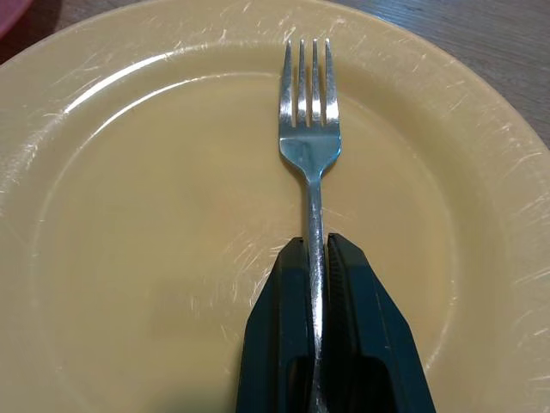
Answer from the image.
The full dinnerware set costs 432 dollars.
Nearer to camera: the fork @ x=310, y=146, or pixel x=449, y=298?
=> pixel x=449, y=298
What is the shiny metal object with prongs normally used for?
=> Picking up and eating food
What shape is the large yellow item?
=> Round
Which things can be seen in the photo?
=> A fork, a plate, gripper jaws and a tabletop
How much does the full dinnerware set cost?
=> The full dinnerware set costs 432 dollars.
